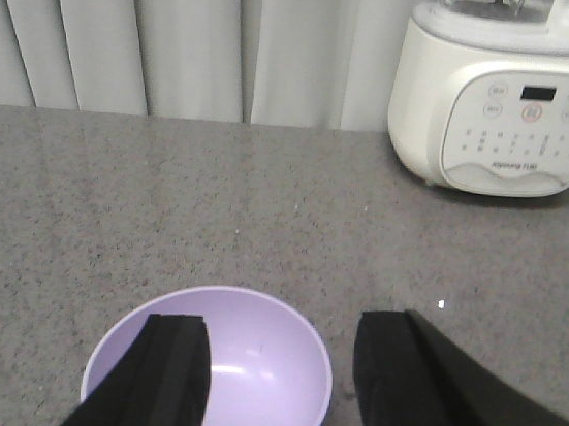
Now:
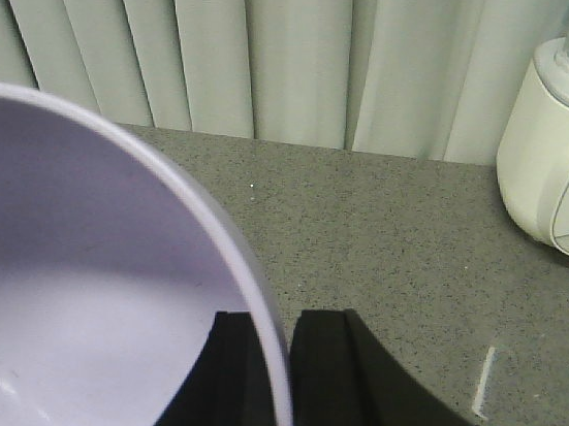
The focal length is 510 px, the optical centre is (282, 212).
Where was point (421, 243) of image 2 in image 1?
[322, 192]
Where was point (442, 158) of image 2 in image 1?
[338, 127]
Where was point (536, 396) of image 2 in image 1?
[441, 305]
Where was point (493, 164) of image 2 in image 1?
[385, 129]
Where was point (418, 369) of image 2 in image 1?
[324, 292]
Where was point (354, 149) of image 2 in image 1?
[252, 121]
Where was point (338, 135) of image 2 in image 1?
[235, 109]
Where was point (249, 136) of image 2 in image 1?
[142, 114]
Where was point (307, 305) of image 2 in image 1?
[205, 249]
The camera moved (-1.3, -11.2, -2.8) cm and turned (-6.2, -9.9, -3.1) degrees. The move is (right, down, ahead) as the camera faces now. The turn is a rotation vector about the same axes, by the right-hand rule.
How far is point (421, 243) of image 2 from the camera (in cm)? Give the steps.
Same point in image 1: (322, 192)
Lens distortion: small
With the camera's turn undone = (322, 192) rotated by (6.2, 9.9, 3.1) degrees = (416, 139)
Disparity in y = 139 - 243 = -104 px
Pixels from centre = 139 - 212 = -73 px
Depth = (focal length * move down - pixels from centre * move ahead) / disparity = (510 * (-11.2) - (-73) * (-2.8)) / (-104) = (-5712 - 204.4) / (-104) = -5916.4 / (-104) = 56.9 cm
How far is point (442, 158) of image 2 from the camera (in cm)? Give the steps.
Same point in image 1: (338, 127)
Lens distortion: small
With the camera's turn undone = (338, 127) rotated by (6.2, 9.9, 3.1) degrees = (439, 71)
Disparity in y = 71 - 158 = -87 px
Pixels from centre = 71 - 212 = -141 px
Depth = (focal length * move down - pixels from centre * move ahead) / disparity = (510 * (-11.2) - (-141) * (-2.8)) / (-87) = (-5712 - 394.8) / (-87) = -6106.8 / (-87) = 70.2 cm
